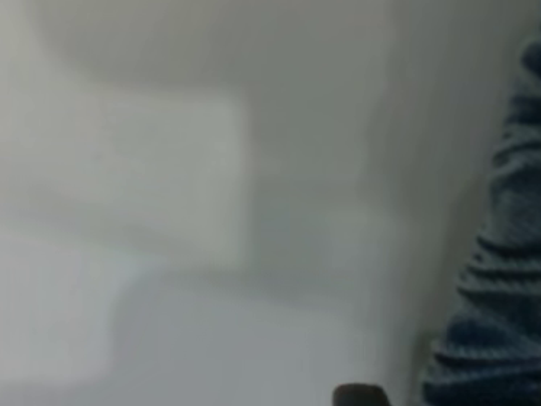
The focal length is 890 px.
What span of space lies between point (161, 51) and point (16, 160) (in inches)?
1.21

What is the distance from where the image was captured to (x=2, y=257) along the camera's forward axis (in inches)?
6.07

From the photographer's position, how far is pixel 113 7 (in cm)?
14.7

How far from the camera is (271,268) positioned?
152 mm

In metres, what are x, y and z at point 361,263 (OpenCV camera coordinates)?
(0.016, 0.010, 0.153)

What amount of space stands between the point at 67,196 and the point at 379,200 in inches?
2.09

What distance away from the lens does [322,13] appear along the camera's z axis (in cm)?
14.7

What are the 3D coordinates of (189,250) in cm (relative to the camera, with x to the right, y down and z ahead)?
(-1.4, 0.8, 15.2)

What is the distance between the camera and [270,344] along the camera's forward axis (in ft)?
0.506

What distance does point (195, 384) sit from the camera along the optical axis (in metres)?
0.155

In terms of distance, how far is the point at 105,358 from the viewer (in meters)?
0.155

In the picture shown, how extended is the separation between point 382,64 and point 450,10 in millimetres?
14

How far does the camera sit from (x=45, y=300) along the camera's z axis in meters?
0.155

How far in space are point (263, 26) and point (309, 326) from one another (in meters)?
0.052

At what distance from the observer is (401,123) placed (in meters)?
0.150

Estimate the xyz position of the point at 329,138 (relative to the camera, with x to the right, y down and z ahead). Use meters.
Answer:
(0.010, -0.011, 0.150)
